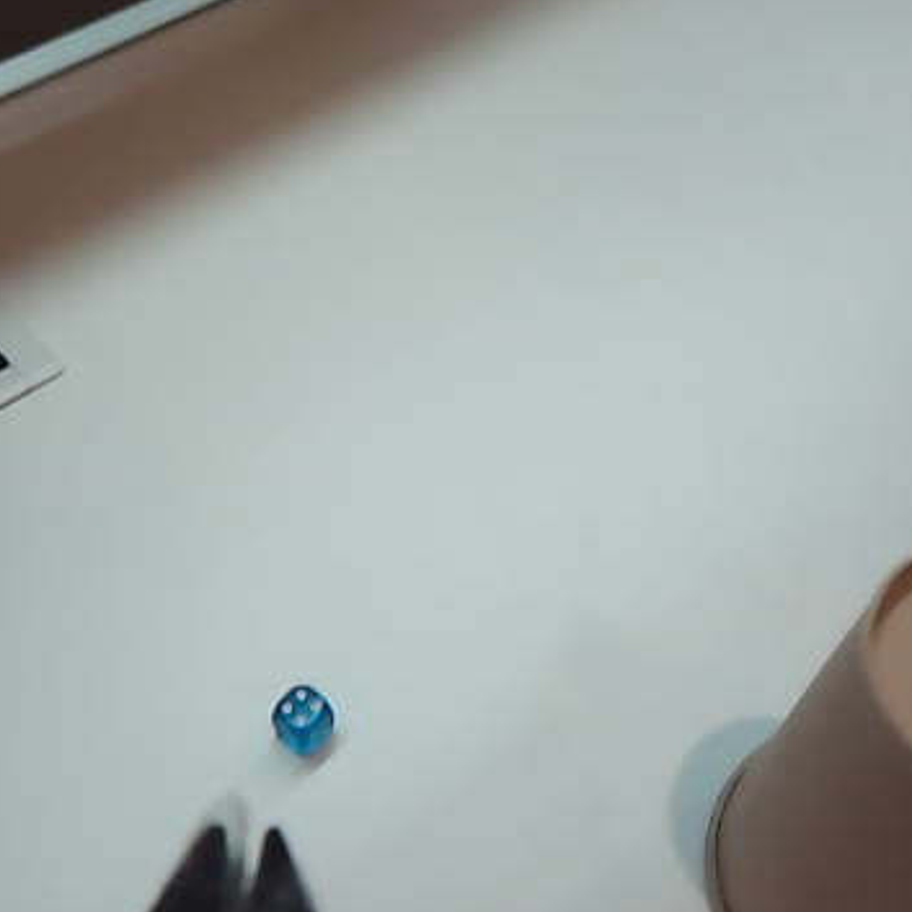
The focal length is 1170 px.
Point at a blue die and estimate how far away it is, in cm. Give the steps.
Pixel: (306, 719)
Opposite edges: (281, 697), (325, 741)
Apparent span = √((325 - 281)² + (741 - 697)²) = 62 px
Actual span ≈ 1.5 cm
Depth = focal length × actual span / apparent span = 1170 × 1.5 / 62 = 28.3 cm
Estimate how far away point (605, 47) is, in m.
0.494
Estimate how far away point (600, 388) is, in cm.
36.6
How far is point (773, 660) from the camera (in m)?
0.301
